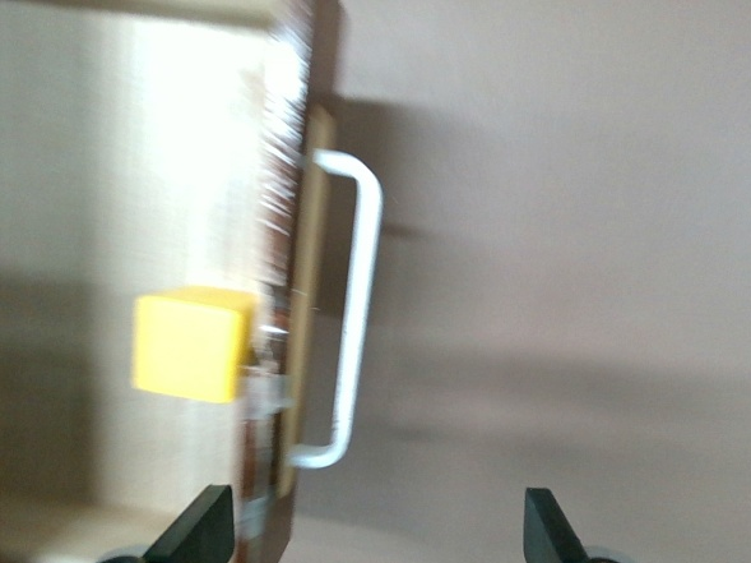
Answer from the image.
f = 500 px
the handle at 361,261 in-plane end effector correction: left 2 cm; up 8 cm
forward distance from fingertips along the gripper's axis to the handle at 361,261: 9 cm
